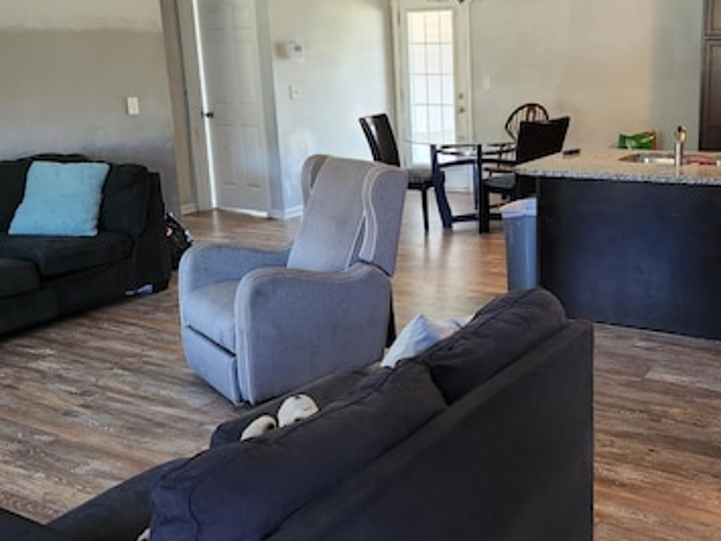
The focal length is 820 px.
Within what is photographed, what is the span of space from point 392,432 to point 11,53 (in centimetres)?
476

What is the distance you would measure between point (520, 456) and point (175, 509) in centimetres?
76

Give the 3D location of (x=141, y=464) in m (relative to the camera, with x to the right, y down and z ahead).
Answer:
(-0.77, 0.69, 3.08)

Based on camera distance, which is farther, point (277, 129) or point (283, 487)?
point (277, 129)

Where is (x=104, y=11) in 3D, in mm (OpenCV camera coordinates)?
(-1714, -1764, 5757)

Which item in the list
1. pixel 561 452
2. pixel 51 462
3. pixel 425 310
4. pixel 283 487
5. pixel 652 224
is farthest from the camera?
pixel 425 310

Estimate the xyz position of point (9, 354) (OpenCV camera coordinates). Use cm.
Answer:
(-173, 41, 439)

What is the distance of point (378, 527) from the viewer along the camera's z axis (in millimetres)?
1315

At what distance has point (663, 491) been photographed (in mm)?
2600

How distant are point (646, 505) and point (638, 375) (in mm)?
1085

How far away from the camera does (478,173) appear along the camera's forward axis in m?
6.44

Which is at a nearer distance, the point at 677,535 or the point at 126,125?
the point at 677,535

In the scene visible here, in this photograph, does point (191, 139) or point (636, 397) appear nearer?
point (636, 397)

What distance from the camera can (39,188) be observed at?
4.98m

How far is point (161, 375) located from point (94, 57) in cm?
277

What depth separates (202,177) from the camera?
8.12 meters

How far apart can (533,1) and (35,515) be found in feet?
20.5

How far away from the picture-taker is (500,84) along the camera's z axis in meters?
7.89

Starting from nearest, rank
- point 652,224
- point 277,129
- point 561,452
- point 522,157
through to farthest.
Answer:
1. point 561,452
2. point 652,224
3. point 522,157
4. point 277,129

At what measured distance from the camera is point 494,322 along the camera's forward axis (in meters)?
1.83

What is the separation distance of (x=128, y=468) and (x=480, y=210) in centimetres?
410

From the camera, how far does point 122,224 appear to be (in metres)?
5.03

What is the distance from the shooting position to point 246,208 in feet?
25.9
